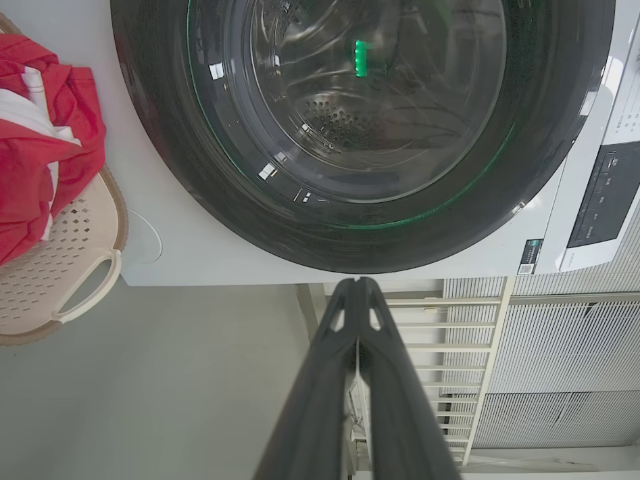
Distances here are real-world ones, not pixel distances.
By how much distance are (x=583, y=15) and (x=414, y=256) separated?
29.2 cm

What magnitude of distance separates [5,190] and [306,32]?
12.87 inches

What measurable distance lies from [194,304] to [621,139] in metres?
0.880

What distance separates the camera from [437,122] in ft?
1.225

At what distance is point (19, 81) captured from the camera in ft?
1.067

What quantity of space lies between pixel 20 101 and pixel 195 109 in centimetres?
14.3

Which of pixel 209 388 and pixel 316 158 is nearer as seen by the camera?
pixel 316 158

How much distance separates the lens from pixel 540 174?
32.7 centimetres

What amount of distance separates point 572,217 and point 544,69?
227 mm

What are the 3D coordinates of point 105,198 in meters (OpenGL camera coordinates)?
(-0.269, 0.053, -0.440)

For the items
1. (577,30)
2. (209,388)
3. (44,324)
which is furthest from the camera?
(209,388)

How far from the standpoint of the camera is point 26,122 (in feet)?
0.938

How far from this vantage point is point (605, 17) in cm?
24.1

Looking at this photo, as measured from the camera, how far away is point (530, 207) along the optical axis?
0.407 m

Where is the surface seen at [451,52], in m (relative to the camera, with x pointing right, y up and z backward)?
(0.143, 0.205, -0.338)

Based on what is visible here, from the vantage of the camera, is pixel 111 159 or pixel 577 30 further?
pixel 111 159

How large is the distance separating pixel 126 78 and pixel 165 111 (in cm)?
4.9

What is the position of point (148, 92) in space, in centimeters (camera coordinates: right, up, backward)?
(-17.9, 15.5, -35.8)

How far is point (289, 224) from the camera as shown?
1.421 feet

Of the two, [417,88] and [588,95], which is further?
[417,88]

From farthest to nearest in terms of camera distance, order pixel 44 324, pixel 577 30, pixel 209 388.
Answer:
pixel 209 388, pixel 44 324, pixel 577 30

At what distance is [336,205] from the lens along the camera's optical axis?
0.424m

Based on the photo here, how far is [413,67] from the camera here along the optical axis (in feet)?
1.187
